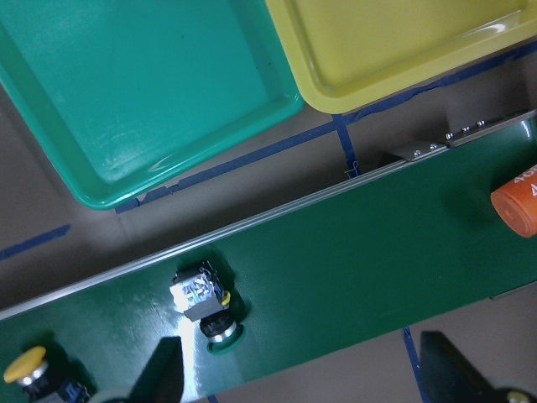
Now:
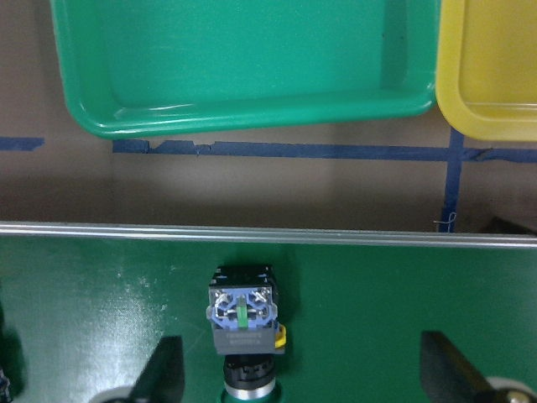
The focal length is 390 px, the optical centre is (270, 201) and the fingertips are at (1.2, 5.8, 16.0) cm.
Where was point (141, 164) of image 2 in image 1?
[138, 214]
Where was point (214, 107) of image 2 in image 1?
[168, 160]
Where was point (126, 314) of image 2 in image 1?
[136, 321]
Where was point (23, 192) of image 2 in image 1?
[69, 263]
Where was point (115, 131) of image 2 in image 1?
[112, 202]
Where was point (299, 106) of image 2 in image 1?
[220, 139]
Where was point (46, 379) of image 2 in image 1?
[106, 378]
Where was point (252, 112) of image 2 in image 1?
[191, 156]
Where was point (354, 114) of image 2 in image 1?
[257, 130]
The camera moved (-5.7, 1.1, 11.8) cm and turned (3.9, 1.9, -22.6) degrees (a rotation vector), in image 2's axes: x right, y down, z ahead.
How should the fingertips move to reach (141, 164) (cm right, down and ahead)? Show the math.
Same point in image 1: (138, 214)
Lens distortion: small
Without the rotation = (138, 214) rotated by (-3.9, -1.9, 22.6) degrees = (124, 185)
Parallax in y = 185 - 164 = 21 px
Pixels from centre = 185 - 201 = -16 px
Depth = (focal length * move down - pixels from centre * move ahead) / parallax = (390 * 1.1 - (-16) * 11.8) / 21 = (429 - (-188.8)) / 21 = 617.8 / 21 = 29.4 cm
Right of the camera = (x - centre x) * depth / focal length = (141 - 270) * 29.4 / 390 = -9.7 cm
Down from the camera = (y - centre y) * depth / focal length = (164 - 201) * 29.4 / 390 = -2.8 cm
Offset = (right, down, depth) - fingertips = (-9.7, -2.8, 29.4) - (1.2, 5.8, 16.0) = (-10.9, -8.6, 13.4) cm
Is that point where the fingertips would close? no
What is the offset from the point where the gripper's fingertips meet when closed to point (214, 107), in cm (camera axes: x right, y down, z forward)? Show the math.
Same point in image 1: (168, 160)
Lens distortion: small
Without the rotation = (168, 160) rotated by (-3.9, -1.9, 22.6) degrees = (174, 147)
Parallax in x = 174 - 214 = -40 px
Pixels from centre = 174 - 270 = -96 px
Depth = (focal length * move right - pixels from centre * move ahead) / parallax = (390 * (-5.7) - (-96) * 11.8) / (-40) = (-2223 - (-1132.8)) / (-40) = -1090.2 / (-40) = 27.3 cm
Right of the camera = (x - centre x) * depth / focal length = (214 - 270) * 27.3 / 390 = -3.9 cm
Down from the camera = (y - centre y) * depth / focal length = (107 - 201) * 27.3 / 390 = -6.6 cm
Offset = (right, down, depth) - fingertips = (-3.9, -6.6, 27.3) - (1.2, 5.8, 16.0) = (-5.1, -12.4, 11.3) cm
Is that point where the fingertips would close? no
